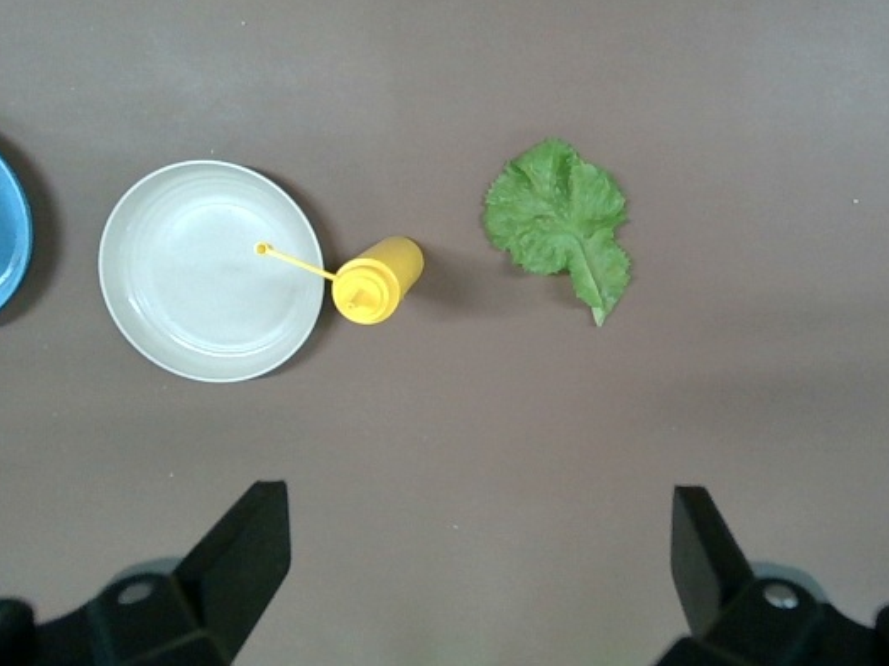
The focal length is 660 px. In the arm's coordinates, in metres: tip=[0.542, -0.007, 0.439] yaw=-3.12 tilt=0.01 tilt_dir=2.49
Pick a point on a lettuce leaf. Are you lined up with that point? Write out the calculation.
Lettuce leaf: at (553, 205)
Going straight down, the gripper lands at: (511, 271)
Error right in the image ≈ 0.038 m
Error up in the image ≈ 0.060 m
Image right, in the arm's axes = (cos(yaw), sin(yaw)) = (cos(-3.12), sin(-3.12)) = (-1.000, -0.022)
Image up, in the arm's axes = (-sin(yaw), cos(yaw)) = (0.022, -1.000)
Move = error right * image right + error up * image up = 0.038 * (-1.000, -0.022) + 0.060 * (0.022, -1.000) = (-0.037, -0.061) m
Goal = tip + move = (0.542, -0.007) + (-0.037, -0.061) = (0.505, -0.068) m
Length of the move = sqrt((-0.037)^2 + (-0.061)^2) = 0.071 m
Lined up (within 0.02 m)? 0.071 >= 0.02, so no
